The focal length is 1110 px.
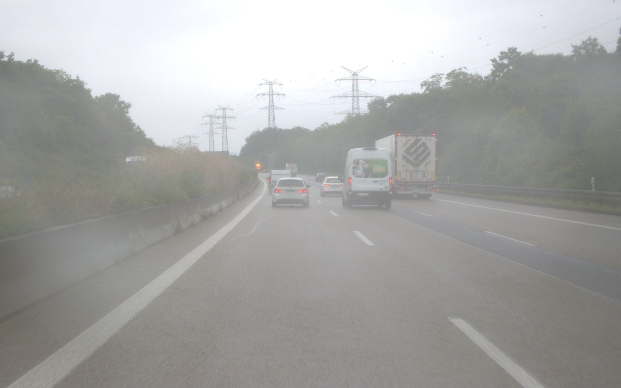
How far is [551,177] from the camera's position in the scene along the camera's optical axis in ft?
226

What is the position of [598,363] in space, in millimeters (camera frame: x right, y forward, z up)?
(2364, 9042, -1408)

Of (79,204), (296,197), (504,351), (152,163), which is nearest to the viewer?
(504,351)

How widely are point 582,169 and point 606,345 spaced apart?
183 ft

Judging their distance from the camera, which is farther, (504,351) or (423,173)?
(423,173)

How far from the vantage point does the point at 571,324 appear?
37.3ft

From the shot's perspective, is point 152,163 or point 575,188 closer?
point 152,163

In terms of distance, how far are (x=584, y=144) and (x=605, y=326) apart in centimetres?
5897

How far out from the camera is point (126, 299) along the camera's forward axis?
1314cm

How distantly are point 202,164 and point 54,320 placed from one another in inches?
1145

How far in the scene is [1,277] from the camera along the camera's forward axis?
11.6m

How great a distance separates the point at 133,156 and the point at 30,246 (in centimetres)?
1899

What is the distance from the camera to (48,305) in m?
12.6

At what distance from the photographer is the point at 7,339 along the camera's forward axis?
10182 mm

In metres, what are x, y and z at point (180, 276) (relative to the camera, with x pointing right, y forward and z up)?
(-1.91, 16.57, -1.28)

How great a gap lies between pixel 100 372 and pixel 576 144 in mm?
62212

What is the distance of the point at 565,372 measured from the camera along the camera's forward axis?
28.5 ft

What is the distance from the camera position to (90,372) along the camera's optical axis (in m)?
8.55

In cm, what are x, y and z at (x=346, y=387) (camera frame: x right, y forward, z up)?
(27, 788, -140)

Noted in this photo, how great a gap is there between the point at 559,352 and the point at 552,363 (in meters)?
0.46

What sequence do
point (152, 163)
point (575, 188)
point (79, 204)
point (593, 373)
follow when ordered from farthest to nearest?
point (575, 188), point (152, 163), point (79, 204), point (593, 373)

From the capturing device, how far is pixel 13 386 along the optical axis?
26.0ft

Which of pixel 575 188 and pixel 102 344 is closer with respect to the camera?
pixel 102 344
